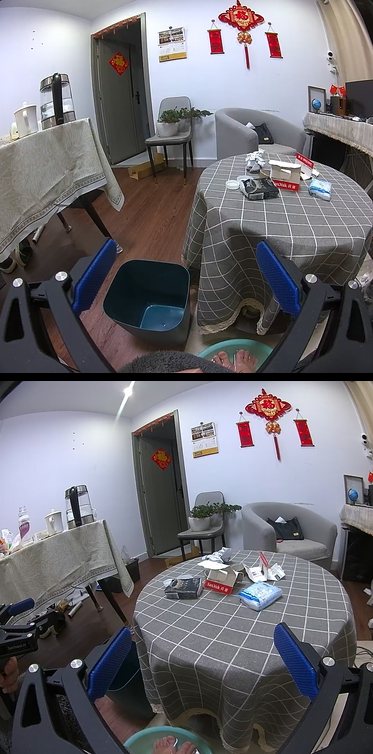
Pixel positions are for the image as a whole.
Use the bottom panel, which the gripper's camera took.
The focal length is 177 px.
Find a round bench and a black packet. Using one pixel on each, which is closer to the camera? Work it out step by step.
Round bench: pixel (231, 628), depth ≈ 26.2 cm
Black packet: pixel (183, 589), depth ≈ 36.4 cm
Compare the depths: 26.2 < 36.4
Closer to the camera: round bench
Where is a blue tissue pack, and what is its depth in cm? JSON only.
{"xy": [261, 595], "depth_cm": 30.6}
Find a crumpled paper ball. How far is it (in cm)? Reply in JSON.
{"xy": [220, 555], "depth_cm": 49.5}
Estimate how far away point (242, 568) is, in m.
0.45
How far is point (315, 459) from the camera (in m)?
1.17
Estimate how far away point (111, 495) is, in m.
1.96
